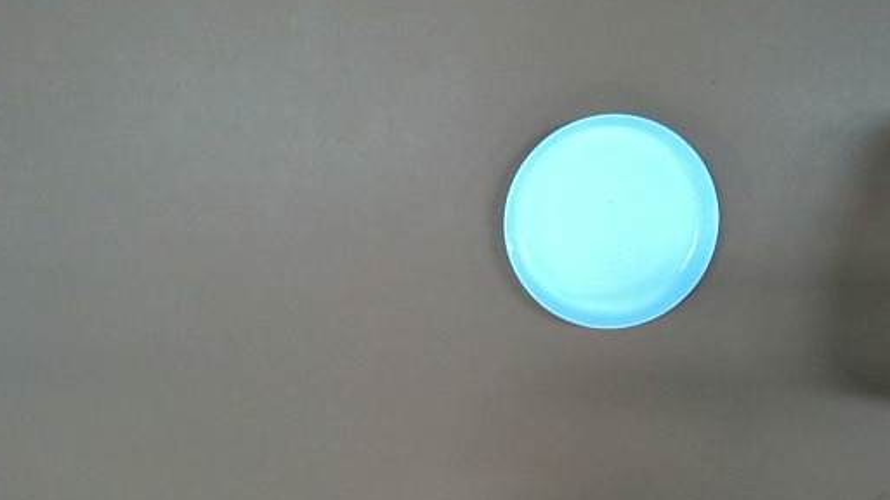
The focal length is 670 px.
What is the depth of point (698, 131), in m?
0.580
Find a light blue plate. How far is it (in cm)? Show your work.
Location: (611, 202)
Endpoints: (505, 221), (717, 221)
Size in the image = 717 − 505 = 212 px
Physical size ≈ 18.3 cm
Distance = focal length × physical size / size in the image = 670 × 18.3 / 212 = 57.8 cm
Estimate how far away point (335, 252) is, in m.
0.619
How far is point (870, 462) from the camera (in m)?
0.630
